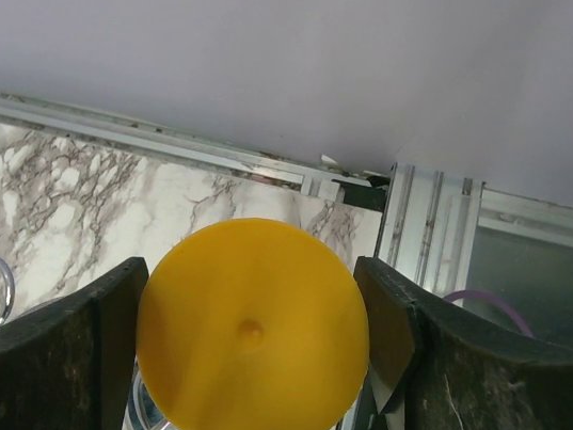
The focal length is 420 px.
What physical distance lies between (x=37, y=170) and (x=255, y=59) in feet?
0.97

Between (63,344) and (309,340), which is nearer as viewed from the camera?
(63,344)

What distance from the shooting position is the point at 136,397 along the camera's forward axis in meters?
0.38

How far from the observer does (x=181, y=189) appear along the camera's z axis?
445mm

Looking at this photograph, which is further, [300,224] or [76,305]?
[300,224]

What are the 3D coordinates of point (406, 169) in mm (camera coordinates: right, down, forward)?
(124, -48, 441)

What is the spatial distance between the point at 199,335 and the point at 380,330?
53 millimetres

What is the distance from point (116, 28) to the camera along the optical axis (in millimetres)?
322

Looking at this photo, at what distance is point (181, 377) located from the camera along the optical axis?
0.12 m

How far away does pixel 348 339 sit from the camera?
125 millimetres

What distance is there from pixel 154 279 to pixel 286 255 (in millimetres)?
42

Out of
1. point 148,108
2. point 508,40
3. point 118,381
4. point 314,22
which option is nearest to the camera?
point 118,381

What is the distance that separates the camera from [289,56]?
0.30 m

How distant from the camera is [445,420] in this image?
0.08 meters

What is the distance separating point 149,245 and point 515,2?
0.37 metres

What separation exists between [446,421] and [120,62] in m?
0.39

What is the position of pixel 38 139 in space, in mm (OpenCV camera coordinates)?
(-281, -86, 464)

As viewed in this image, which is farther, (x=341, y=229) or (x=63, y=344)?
(x=341, y=229)

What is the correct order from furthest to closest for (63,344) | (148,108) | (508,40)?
(148,108) > (508,40) > (63,344)

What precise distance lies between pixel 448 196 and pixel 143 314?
376 millimetres

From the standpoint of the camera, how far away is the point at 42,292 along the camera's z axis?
1.397ft

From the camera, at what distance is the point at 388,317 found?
0.11 metres

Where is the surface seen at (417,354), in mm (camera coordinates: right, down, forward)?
(28, 30, 91)
